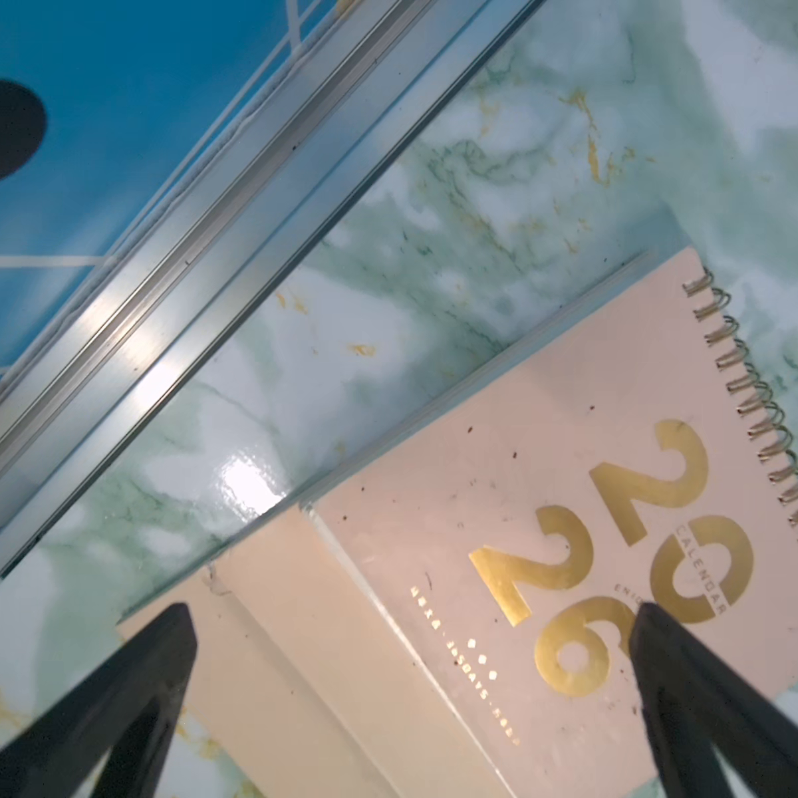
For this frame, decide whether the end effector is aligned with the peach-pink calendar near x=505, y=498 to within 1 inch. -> no
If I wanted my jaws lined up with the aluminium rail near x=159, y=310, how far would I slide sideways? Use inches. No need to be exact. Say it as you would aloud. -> left: four inches
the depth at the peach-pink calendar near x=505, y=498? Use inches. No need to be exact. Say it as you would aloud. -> six inches
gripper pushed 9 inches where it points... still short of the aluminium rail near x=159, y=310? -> no
